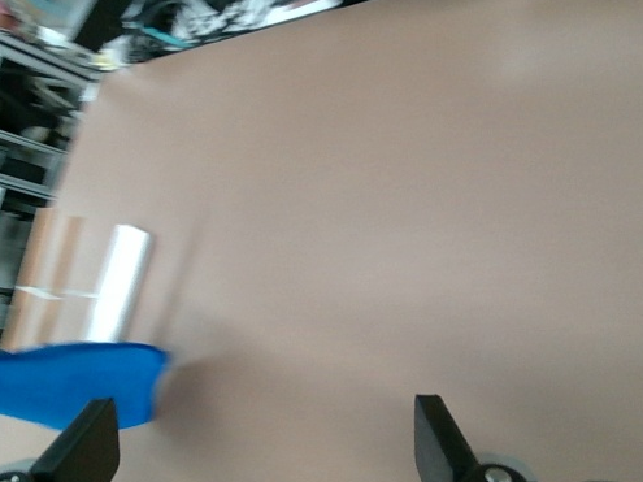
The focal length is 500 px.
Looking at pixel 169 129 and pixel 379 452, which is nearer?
pixel 379 452

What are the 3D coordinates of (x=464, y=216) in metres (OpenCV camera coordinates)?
(0.111, -0.020, 0.397)

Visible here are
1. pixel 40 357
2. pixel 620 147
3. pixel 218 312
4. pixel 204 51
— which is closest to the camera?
pixel 620 147

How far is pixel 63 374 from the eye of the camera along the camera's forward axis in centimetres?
52.2

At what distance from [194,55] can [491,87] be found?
611 mm

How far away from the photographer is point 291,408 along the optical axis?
481 millimetres

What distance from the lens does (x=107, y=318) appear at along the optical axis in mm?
793

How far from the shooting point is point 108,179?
101.4cm

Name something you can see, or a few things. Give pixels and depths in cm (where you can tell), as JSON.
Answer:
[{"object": "blue cloth", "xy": [12, 377]}, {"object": "rack", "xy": [114, 279], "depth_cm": 81.0}]

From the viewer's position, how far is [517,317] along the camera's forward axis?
34.7cm

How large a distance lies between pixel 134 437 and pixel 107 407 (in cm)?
61.5

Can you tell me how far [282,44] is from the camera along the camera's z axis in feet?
2.143

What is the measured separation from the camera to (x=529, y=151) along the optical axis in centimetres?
37.1

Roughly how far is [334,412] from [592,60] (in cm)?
34.0

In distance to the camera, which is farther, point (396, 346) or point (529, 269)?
point (396, 346)

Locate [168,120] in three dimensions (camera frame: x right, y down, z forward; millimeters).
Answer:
(-270, -213, 866)

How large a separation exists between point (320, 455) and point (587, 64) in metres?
0.374

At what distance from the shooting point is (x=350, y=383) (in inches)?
17.20
